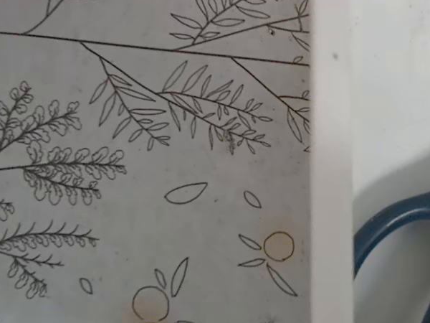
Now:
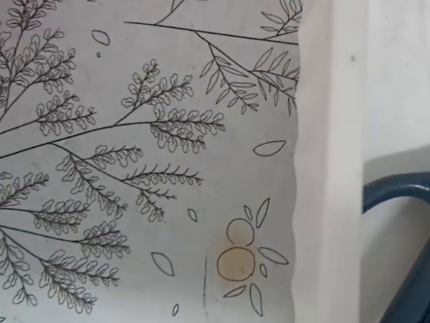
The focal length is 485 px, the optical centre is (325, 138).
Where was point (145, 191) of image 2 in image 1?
[20, 258]
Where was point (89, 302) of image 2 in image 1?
out of view
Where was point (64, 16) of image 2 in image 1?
out of view
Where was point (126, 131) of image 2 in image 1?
out of view
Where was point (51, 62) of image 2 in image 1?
out of view
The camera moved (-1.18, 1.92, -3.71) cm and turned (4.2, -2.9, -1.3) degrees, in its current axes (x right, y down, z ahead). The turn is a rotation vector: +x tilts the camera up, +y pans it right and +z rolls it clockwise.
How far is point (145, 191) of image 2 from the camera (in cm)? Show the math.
In image 1: (20, 258)
Lens distortion: small, but non-square pixels can throw off triangulation
Depth by eye: about 16.0 cm
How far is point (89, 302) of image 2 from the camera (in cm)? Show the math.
In image 1: out of view, so can't triangulate
Depth by eye: about 15.4 cm
